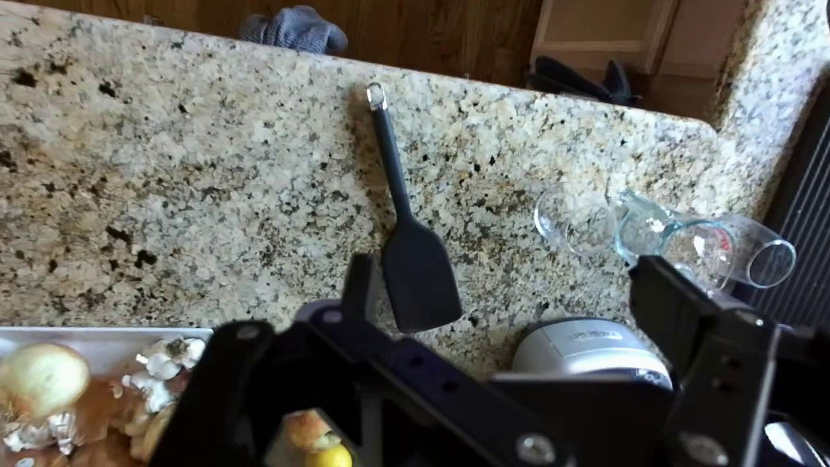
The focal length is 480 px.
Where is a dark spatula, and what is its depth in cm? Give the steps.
Position in the image: (421, 278)
Edge pixels: (368, 84), (432, 328)
Span in pixels = √((432 − 368)² + (328 − 84)²) = 252 px
Physical span ≈ 33.5 cm
Depth = focal length × physical span / span in pixels = 480 × 33.5 / 252 = 63.8 cm
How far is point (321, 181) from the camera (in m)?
0.593
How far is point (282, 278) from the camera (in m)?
0.631
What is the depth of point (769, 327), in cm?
11.3
